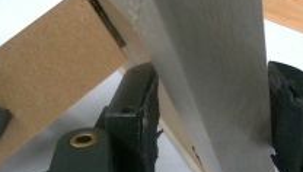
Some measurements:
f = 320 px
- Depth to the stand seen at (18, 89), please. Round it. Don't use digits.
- Twenty centimetres
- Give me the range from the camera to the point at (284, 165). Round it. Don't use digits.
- Eight centimetres
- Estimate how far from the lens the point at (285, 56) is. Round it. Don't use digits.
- Thirty centimetres
